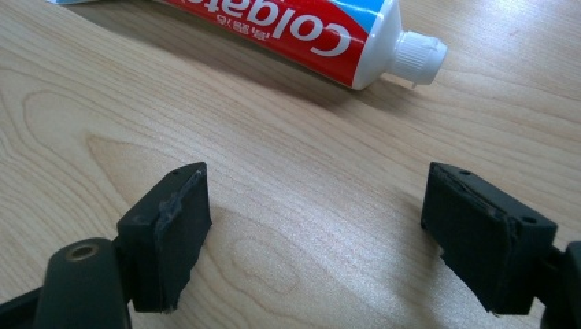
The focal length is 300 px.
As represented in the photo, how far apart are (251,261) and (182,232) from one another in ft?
0.111

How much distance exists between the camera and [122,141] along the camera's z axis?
123 mm

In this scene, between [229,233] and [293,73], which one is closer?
[229,233]

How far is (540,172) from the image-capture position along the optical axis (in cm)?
11.4

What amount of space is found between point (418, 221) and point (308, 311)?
4.9cm

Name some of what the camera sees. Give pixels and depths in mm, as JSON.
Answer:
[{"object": "toothpaste tube", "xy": [302, 26], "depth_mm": 111}]

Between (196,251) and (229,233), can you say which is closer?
(196,251)

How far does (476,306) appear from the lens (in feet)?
0.302

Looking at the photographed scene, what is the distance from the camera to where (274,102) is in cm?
13.2

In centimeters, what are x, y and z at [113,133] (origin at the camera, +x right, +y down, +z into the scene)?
(-7.4, -1.3, 12.5)

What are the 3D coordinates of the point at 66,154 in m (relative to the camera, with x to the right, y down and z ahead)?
(-0.091, -0.004, 0.120)

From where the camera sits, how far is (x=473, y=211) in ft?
0.225

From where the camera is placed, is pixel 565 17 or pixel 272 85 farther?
pixel 565 17

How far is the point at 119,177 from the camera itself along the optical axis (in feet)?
0.376

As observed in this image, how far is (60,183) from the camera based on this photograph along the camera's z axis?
0.114 m

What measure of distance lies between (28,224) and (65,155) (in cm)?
2.9

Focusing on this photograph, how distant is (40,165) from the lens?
0.118 meters

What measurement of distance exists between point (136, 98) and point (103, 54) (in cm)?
3.7
